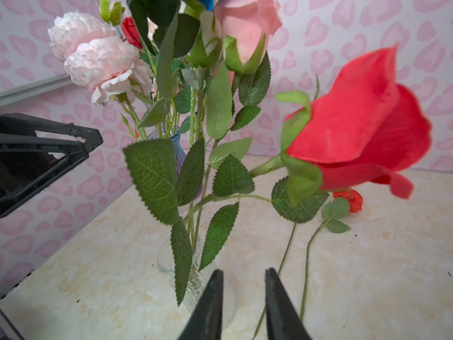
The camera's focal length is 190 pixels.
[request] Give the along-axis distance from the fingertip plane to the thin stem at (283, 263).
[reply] Around 22.6 cm
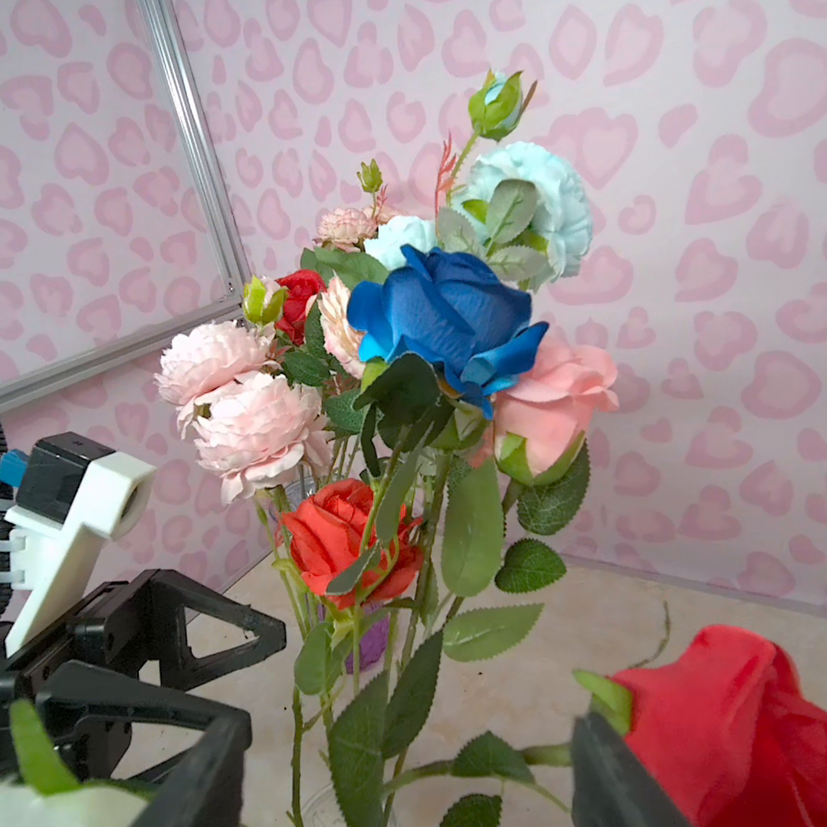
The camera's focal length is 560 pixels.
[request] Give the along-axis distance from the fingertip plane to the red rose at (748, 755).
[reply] Around 1.6 cm
